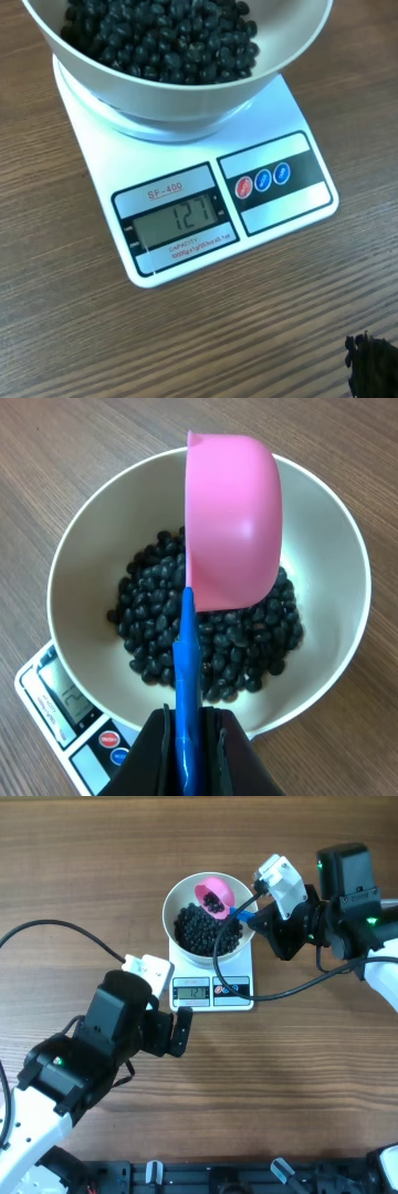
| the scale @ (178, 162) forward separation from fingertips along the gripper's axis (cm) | 17 |
